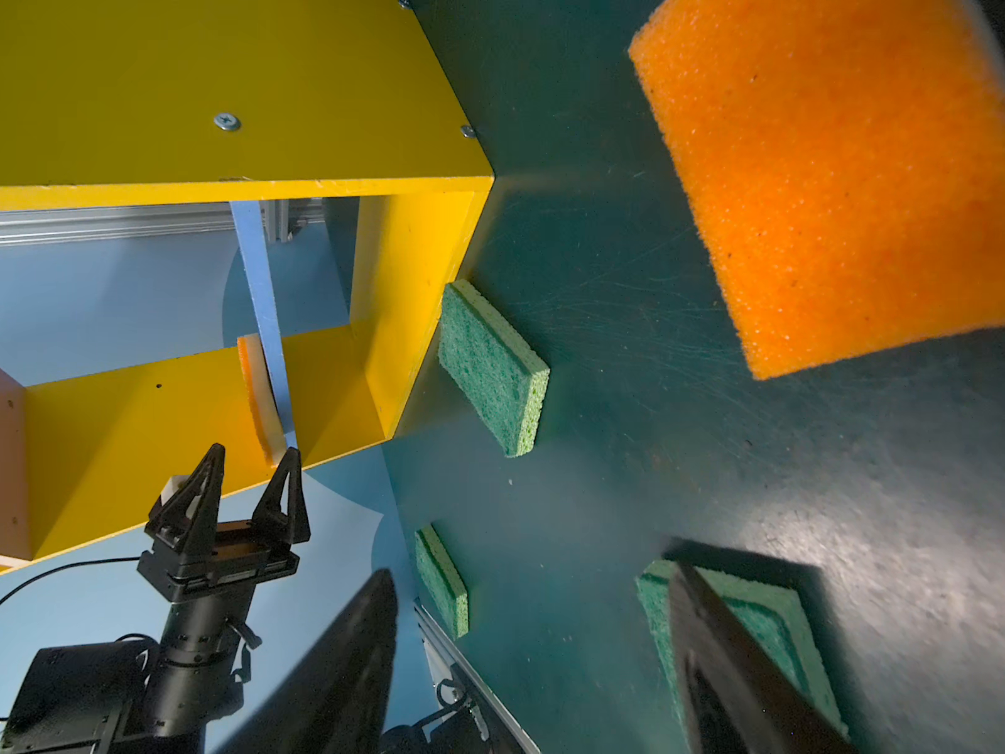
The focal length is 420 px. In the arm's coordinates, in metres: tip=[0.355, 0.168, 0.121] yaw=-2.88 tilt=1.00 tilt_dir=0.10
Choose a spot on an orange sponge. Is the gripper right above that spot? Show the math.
Orange sponge: at (894, 224)
Where the gripper would land: (776, 435)
Error right in the picture ≈ 0.024 m
Error up in the picture ≈ 0.071 m
Picture right, in the arm's axes = (cos(yaw), sin(yaw)) = (cos(-2.88), sin(-2.88)) = (-0.966, -0.259)
Picture up, in the arm's axes = (-sin(yaw), cos(yaw)) = (0.259, -0.966)
Move = error right × picture right + error up × picture up = 0.024 × (-0.966, -0.259) + 0.071 × (0.259, -0.966) = (-0.005, -0.075) m
Goal = tip + move = (0.355, 0.168) + (-0.005, -0.075) = (0.350, 0.093) m
Distance to move = √((-0.005)² + (-0.075)²) = 0.075 m
Lined up (within 0.02 m)? 0.075 ≥ 0.02, so no
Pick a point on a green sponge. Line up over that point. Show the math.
Green sponge: at (500, 372)
Where the gripper would land: (776, 435)
Error right in the picture ≈ -0.157 m
Error up in the picture ≈ -0.027 m (measured parallel to the ground, though from here the point appears above the landing spot)
Picture right, in the arm's axes = (cos(yaw), sin(yaw)) = (cos(-2.88), sin(-2.88)) = (-0.966, -0.259)
Picture up, in the arm's axes = (-sin(yaw), cos(yaw)) = (0.259, -0.966)
Move = error right × picture right + error up × picture up = -0.157 × (-0.966, -0.259) + (-0.027) × (0.259, -0.966) = (0.145, 0.067) m
Goal = tip + move = (0.355, 0.168) + (0.145, 0.067) = (0.500, 0.235) m
Distance to move = √(0.145² + 0.067²) = 0.160 m
Lined up before moving (within 0.02 m)? 0.160 ≥ 0.02, so no
